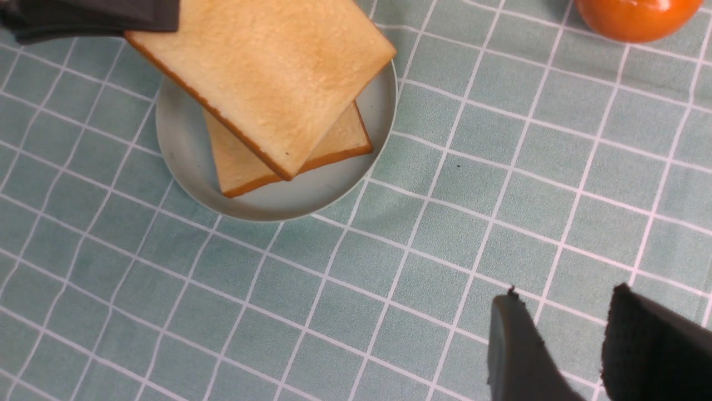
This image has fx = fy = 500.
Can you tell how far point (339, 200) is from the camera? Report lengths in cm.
37.7 cm
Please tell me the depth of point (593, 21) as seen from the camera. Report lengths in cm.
35.0 cm
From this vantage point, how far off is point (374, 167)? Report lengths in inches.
14.8 in
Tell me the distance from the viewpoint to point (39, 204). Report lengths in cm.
41.3 cm
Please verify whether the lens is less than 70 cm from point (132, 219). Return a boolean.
True
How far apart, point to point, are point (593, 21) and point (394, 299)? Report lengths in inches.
9.3 in
